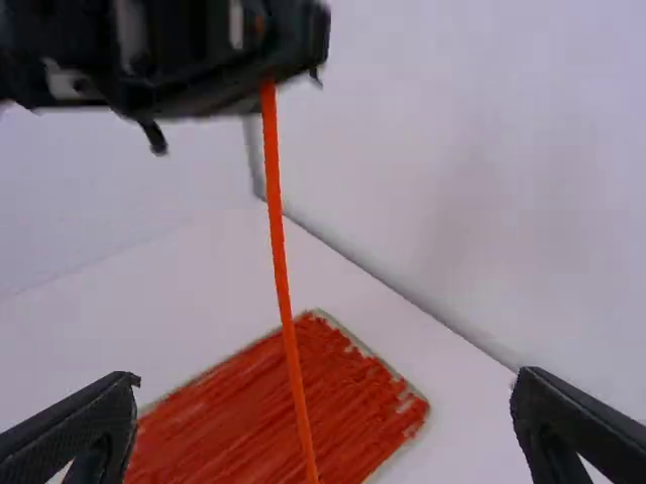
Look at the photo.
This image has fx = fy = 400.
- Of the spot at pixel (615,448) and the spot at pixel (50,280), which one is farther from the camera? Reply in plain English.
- That's the spot at pixel (50,280).
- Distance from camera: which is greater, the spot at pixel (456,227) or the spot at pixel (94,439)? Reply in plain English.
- It would be the spot at pixel (456,227).
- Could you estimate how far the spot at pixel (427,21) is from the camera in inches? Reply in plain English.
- About 19.7 in.
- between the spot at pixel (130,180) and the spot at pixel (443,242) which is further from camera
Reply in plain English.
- The spot at pixel (130,180), by depth.
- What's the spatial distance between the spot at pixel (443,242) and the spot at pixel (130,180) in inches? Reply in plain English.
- approx 24.0 in
